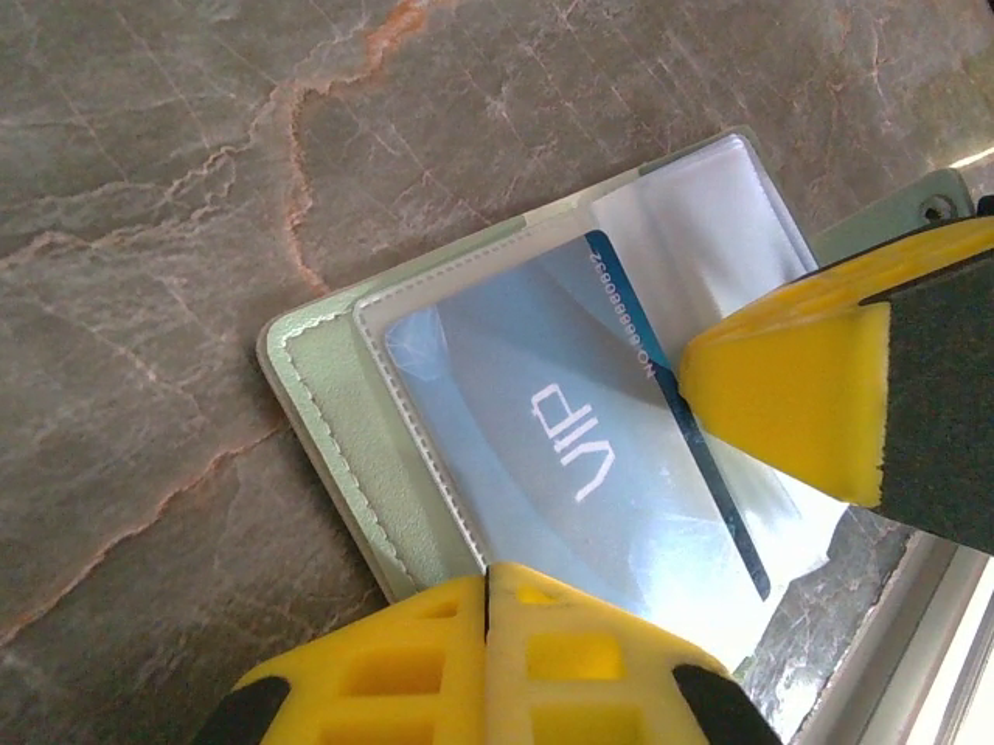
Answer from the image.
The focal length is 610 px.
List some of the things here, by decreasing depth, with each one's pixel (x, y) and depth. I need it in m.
- blue VIP card: [544, 390]; 0.110 m
- green leather card holder: [316, 359]; 0.091 m

